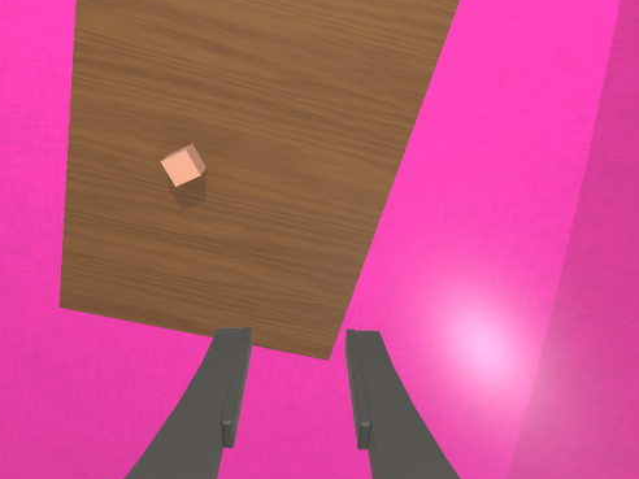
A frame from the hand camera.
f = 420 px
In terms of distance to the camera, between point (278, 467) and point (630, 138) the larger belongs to point (278, 467).
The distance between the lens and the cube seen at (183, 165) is 31.1 cm.
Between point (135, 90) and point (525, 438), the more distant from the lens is point (525, 438).
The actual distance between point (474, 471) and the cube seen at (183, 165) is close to 47.6 cm.
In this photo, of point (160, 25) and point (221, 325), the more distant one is point (221, 325).
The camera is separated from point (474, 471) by 50.7 cm.
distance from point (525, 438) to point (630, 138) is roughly 33.9 cm
